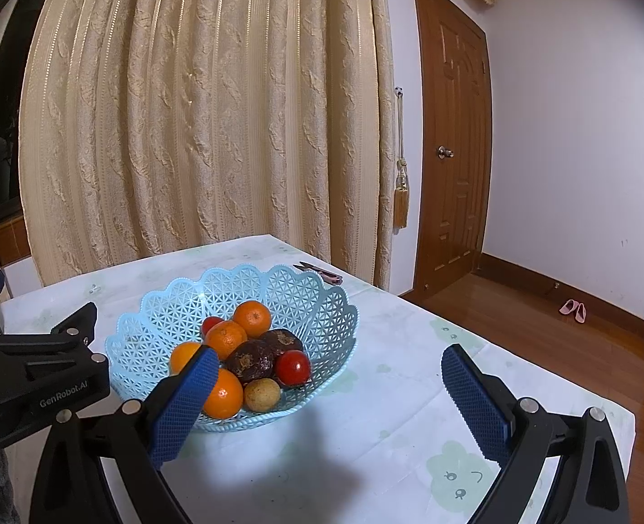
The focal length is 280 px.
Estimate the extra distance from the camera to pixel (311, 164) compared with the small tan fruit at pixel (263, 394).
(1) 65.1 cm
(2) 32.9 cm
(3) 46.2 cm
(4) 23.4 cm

(1)

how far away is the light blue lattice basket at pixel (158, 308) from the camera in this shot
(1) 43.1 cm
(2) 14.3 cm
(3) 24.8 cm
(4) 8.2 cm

(3)

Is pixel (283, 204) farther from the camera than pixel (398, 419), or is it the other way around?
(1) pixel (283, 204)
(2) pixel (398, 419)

(1)

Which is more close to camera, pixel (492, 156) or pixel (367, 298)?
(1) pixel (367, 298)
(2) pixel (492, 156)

(1)

